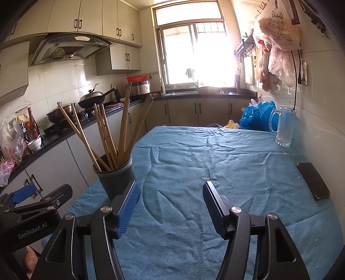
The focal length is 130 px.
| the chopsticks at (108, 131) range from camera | 0.267 meters |
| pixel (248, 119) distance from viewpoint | 0.733 meters |
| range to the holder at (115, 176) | 0.217 meters |
